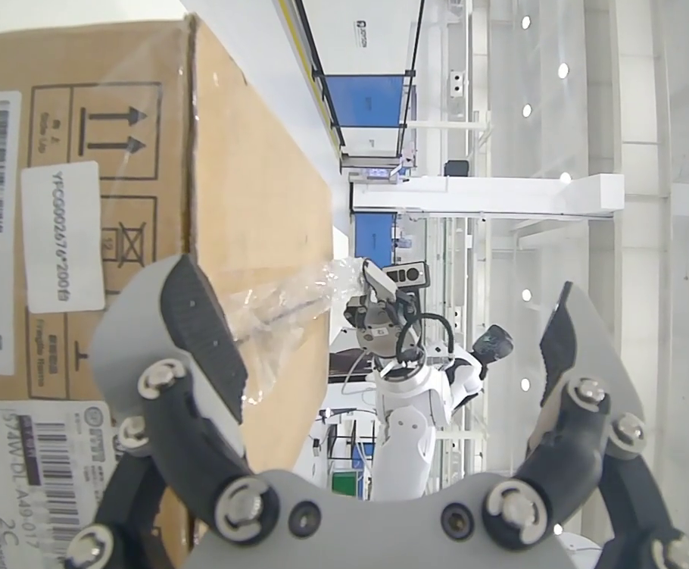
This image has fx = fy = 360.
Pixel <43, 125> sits 12 centimetres from the camera.
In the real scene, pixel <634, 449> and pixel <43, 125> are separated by 19 centimetres, point to point.
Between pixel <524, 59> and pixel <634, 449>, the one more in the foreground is pixel <634, 449>.
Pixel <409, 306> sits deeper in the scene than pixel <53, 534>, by 27 centimetres.
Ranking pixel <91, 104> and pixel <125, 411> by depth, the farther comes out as pixel <91, 104>.
